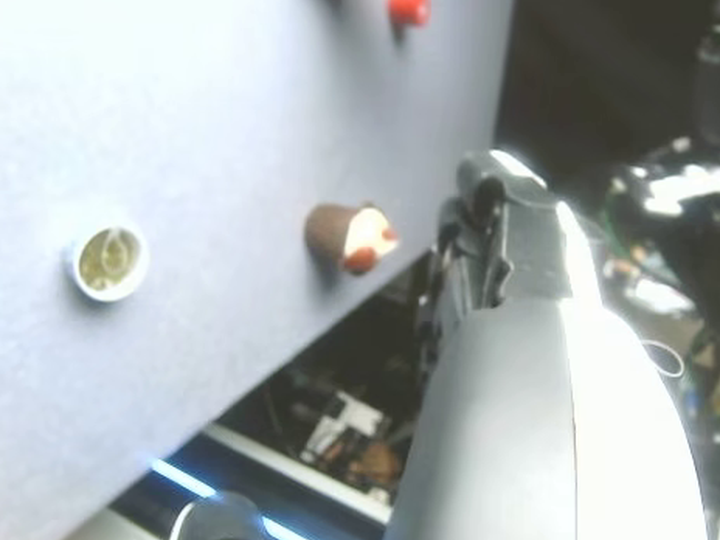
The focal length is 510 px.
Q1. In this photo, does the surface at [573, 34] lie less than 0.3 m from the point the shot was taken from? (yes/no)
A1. No.

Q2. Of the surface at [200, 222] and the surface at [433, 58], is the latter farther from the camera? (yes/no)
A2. Yes.

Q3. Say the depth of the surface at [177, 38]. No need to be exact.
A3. Roughly 0.29 m.

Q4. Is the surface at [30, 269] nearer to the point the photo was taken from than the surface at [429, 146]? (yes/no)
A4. Yes.

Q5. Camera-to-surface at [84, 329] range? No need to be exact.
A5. Roughly 0.31 m.

